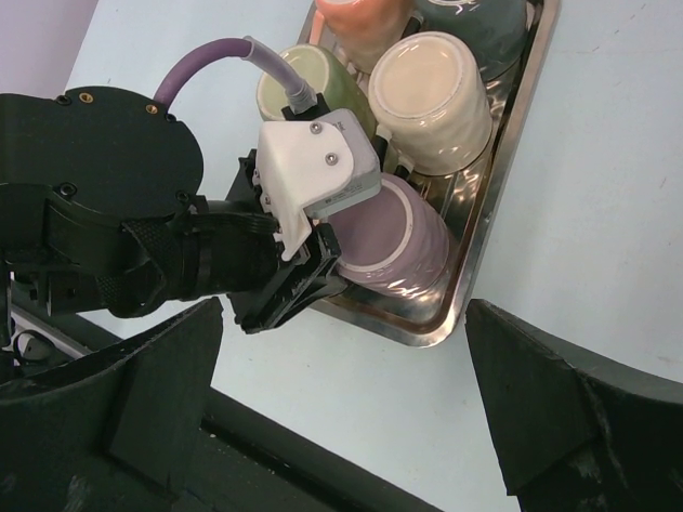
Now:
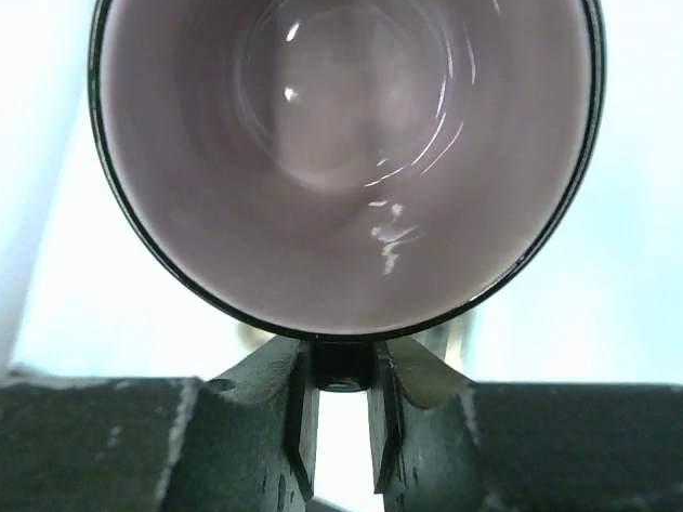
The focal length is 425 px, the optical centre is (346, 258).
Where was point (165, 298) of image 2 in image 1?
hidden
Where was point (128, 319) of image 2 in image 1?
hidden
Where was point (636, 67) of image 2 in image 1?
out of view
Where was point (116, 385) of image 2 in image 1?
on the gripper
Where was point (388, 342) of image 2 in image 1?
on the gripper
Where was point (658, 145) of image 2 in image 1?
out of view
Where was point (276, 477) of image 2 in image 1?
on the gripper
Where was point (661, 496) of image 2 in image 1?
on the gripper
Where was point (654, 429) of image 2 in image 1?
on the gripper
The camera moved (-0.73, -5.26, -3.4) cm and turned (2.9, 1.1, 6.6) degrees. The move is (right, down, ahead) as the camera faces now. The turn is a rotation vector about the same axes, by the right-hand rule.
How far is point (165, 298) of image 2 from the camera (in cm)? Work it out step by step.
Same point in image 1: hidden, so can't triangulate
Depth by eye: about 55.1 cm
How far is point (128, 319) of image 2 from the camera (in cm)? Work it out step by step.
Same point in image 1: hidden, so can't triangulate
Depth by eye: about 57.3 cm
